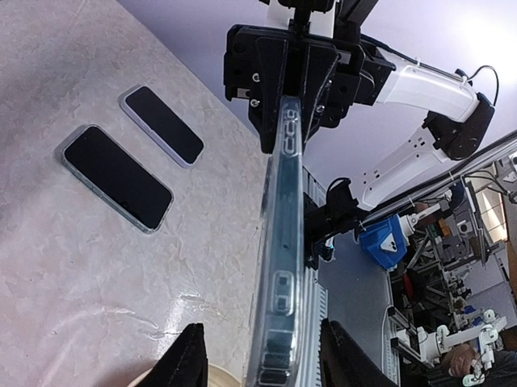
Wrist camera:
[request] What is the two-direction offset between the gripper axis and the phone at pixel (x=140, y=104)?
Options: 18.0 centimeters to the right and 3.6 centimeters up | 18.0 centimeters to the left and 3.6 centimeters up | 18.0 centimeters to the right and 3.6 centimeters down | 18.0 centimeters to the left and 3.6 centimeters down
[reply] 18.0 centimeters to the left and 3.6 centimeters up
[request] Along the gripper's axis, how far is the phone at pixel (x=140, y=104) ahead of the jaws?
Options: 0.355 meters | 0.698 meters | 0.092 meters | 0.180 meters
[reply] 0.355 meters
